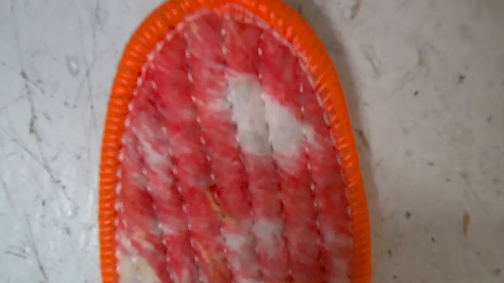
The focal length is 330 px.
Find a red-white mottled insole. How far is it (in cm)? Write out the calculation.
Position in the image: (235, 221)
Edge pixels: (117, 244), (352, 243)
Apparent span = sqrt((352 - 117)^2 + (244 - 243)^2) = 235 px
Actual span ≈ 6.3 cm
Depth = focal length * actual span / apparent span = 330 * 6.3 / 235 = 8.8 cm
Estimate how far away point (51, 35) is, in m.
0.088
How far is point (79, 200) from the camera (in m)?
0.096
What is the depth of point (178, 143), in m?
0.083
